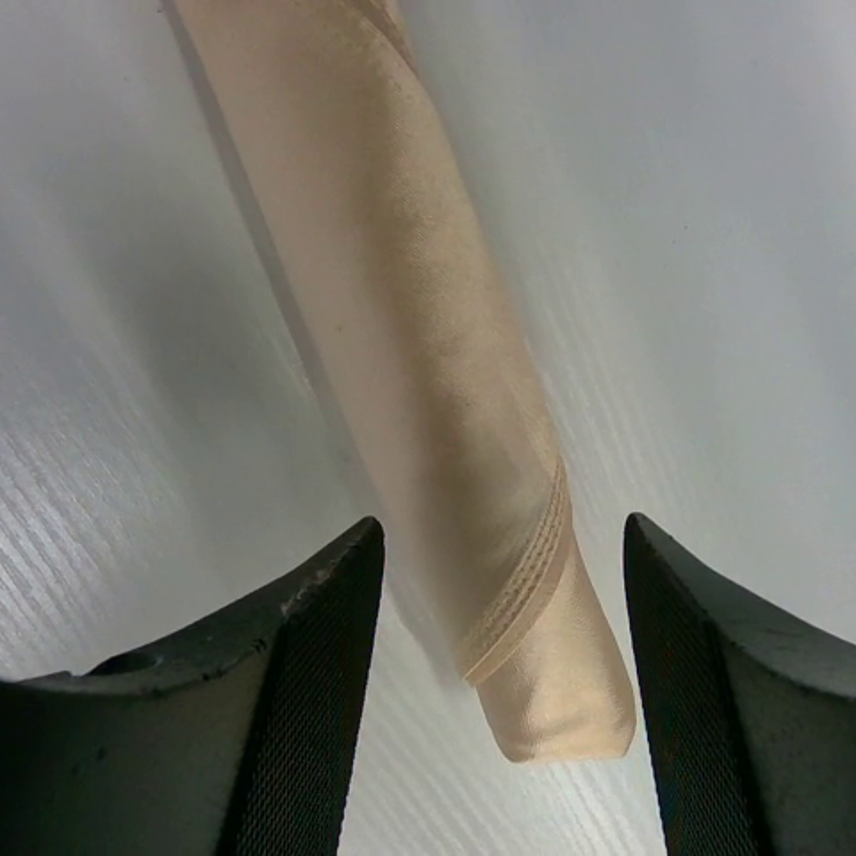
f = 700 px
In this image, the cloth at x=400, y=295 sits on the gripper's left.
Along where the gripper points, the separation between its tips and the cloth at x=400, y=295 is 0.036 m.
